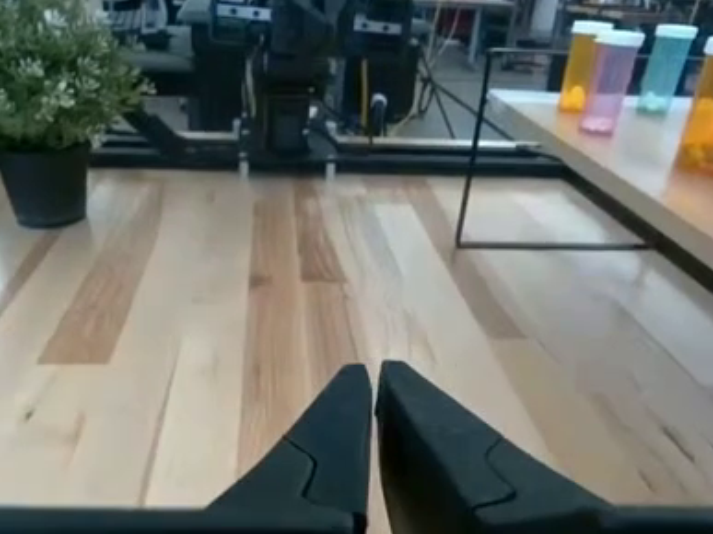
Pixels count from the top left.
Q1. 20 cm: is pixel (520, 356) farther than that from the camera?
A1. Yes.

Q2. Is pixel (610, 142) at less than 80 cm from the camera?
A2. Yes.

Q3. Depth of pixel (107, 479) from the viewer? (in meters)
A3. 0.293 m.

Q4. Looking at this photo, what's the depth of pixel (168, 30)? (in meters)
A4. 1.157 m.

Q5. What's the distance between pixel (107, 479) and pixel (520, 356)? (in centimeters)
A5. 28.1 cm.

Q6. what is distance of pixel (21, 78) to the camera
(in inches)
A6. 18.0 in.

